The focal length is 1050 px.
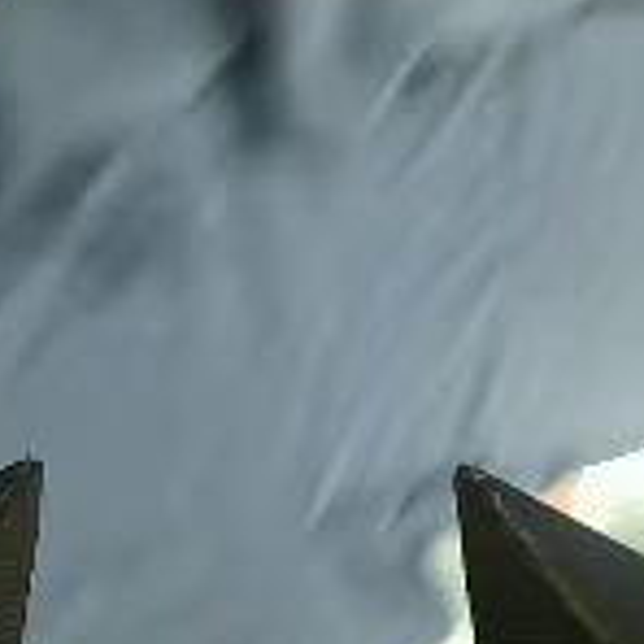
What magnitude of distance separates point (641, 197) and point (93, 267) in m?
0.317

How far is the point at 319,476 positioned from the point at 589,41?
0.232m

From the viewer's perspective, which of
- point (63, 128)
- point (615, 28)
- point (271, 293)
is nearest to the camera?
point (63, 128)

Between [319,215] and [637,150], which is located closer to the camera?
[319,215]

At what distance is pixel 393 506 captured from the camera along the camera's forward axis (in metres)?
0.457

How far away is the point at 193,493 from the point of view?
37.5cm

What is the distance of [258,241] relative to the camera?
372mm

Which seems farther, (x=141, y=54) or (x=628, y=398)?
(x=628, y=398)

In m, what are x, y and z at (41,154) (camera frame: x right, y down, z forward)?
(-0.083, -0.050, 0.308)

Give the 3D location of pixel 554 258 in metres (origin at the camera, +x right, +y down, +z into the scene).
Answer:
(0.109, -0.030, 0.499)

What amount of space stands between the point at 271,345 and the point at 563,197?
0.181 m

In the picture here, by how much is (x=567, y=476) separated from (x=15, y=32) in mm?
372

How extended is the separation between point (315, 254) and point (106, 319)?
9.2 cm

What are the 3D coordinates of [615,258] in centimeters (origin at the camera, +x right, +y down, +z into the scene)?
(14.7, -3.2, 53.4)

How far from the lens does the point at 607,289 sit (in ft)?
1.756

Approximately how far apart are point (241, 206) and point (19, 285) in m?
0.087

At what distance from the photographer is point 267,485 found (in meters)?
0.401

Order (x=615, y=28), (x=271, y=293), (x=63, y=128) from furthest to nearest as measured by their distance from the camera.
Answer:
1. (x=615, y=28)
2. (x=271, y=293)
3. (x=63, y=128)

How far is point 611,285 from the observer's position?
0.538 metres

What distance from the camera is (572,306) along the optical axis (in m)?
0.518

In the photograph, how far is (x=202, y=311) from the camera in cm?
36.1

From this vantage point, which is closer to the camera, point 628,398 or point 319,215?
point 319,215

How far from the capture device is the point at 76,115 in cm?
31.3
